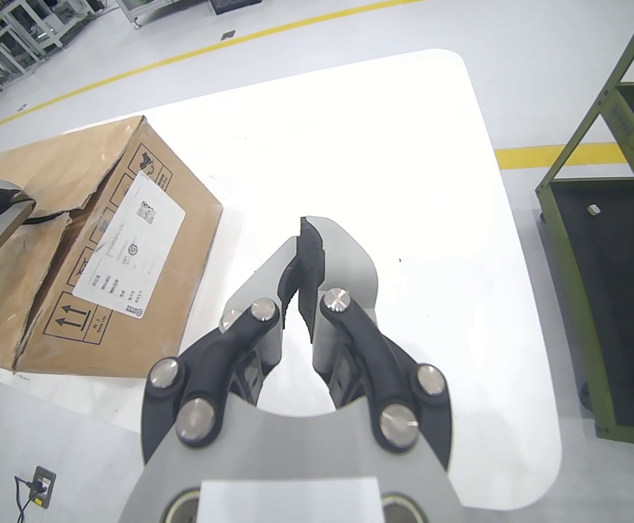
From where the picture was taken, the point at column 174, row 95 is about 175.6 cm away.
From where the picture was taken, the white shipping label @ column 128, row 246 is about 24.4 cm away.
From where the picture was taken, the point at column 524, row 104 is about 105.9 cm away.
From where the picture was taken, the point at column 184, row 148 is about 47.1 cm away.
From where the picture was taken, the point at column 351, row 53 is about 148.8 cm away.
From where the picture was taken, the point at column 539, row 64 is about 113.1 cm away.
